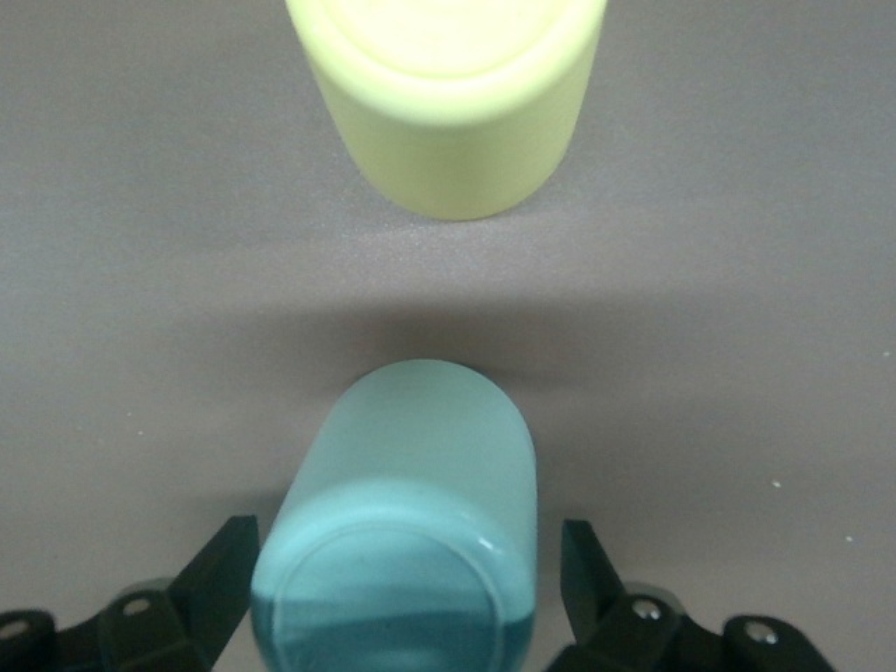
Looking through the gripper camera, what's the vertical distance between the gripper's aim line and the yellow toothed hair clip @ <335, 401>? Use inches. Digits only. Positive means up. not in the image
